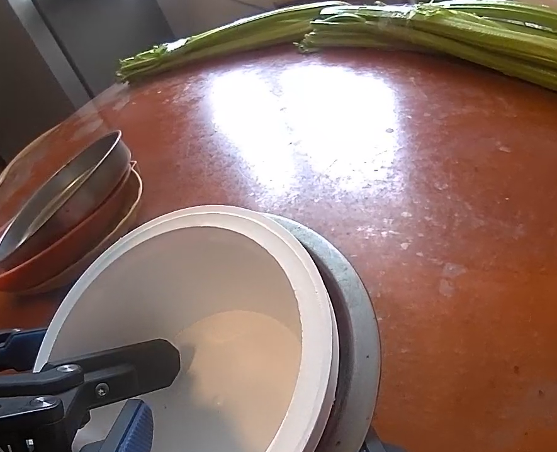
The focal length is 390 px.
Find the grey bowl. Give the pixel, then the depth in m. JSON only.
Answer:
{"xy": [353, 330], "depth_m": 0.101}

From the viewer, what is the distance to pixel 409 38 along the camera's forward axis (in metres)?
0.368

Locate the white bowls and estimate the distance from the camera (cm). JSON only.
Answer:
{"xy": [226, 356], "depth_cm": 13.6}

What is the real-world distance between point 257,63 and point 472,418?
0.477 m

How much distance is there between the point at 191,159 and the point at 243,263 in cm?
21.7

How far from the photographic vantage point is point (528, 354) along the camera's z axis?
0.129 meters

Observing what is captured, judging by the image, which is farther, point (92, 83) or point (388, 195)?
point (92, 83)

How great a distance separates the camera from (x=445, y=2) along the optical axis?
13.86 inches

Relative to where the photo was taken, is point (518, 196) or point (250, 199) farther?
point (250, 199)

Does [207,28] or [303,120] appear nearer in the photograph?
[303,120]

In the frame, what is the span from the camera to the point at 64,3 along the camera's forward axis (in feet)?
2.778

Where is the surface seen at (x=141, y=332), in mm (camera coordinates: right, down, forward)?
(-54, 41, 141)

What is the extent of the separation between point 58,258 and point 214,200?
0.111 m

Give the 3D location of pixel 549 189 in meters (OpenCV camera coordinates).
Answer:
(0.162, -0.031, 0.193)

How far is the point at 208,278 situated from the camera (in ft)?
0.457

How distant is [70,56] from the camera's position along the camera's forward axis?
0.888 m

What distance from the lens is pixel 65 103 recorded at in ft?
2.953

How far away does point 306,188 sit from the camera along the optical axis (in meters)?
0.248

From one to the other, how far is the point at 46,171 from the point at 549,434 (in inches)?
22.12
